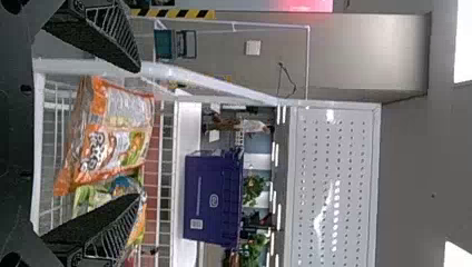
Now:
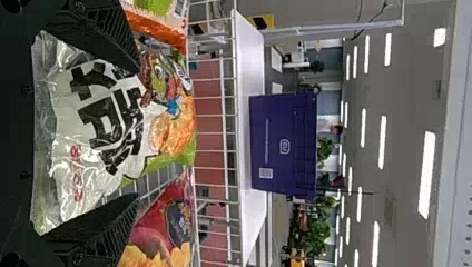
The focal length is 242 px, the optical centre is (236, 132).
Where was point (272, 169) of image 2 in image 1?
[202, 220]
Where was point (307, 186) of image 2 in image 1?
[231, 236]
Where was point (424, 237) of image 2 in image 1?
out of view
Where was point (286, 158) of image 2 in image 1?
[215, 211]
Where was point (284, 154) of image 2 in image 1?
[213, 207]
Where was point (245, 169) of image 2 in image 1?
[178, 220]
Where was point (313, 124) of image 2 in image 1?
[237, 182]
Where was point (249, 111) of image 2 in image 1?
[185, 168]
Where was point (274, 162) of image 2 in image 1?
[204, 214]
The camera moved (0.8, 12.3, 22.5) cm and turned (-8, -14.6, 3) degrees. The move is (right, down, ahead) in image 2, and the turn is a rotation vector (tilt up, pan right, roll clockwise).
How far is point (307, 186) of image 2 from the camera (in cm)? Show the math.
Match in image 1: (231, 236)
Lens distortion: small
Without the rotation = (231, 236) rotated by (8, 14.6, -3) degrees = (297, 199)
Parallax in y = 199 - 186 = 13 px
Pixels from centre = 199 - 132 = 67 px
Depth = (focal length * move down - pixels from centre * move ahead) / parallax = (242 * 12.3 - 67 * 22.5) / 13 = (2976.6 - 1507.5) / 13 = 1469.1 / 13 = 113.0 cm
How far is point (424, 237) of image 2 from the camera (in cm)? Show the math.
Match in image 1: out of view, so can't triangulate
Depth by eye ≈ 350.6 cm
